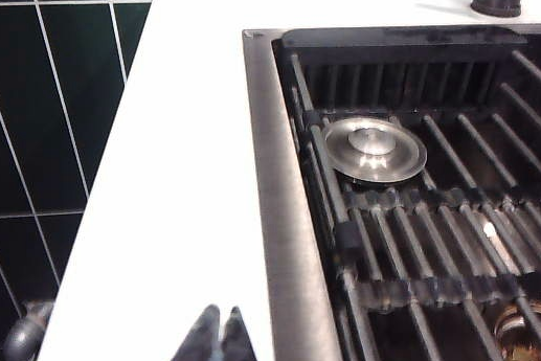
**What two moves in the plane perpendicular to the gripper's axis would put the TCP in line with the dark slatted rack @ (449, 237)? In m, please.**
The alignment correction needed for the dark slatted rack @ (449, 237) in the gripper's frame is 0.130 meters to the right and 0.141 meters down.

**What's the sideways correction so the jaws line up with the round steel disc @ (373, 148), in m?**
Compared with the fingertips, the round steel disc @ (373, 148) sits off to the side by 0.087 meters to the right.

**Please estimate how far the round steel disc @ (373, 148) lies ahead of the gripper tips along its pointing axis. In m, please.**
The along-axis distance from the fingertips to the round steel disc @ (373, 148) works out to 0.252 meters.

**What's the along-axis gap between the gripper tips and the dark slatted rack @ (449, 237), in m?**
For the fingertips to be even with the dark slatted rack @ (449, 237), the arm must advance 0.188 meters.

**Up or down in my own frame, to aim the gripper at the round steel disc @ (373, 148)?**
For pointing at the round steel disc @ (373, 148), the required vertical shift in the gripper's frame is down.

